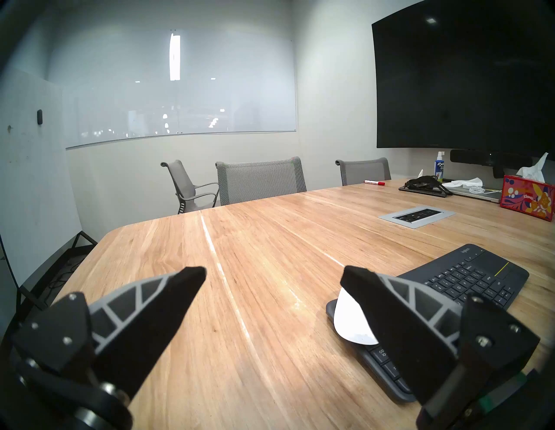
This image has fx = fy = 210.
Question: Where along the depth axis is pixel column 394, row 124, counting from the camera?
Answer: 1.397 meters

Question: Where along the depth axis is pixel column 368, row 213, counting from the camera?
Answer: 0.654 meters

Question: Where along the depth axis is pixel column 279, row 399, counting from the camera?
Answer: 0.160 meters

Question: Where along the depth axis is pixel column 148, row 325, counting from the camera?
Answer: 0.066 meters

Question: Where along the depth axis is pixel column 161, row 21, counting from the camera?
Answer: 1.911 meters

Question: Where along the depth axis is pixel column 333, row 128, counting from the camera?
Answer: 2.185 meters

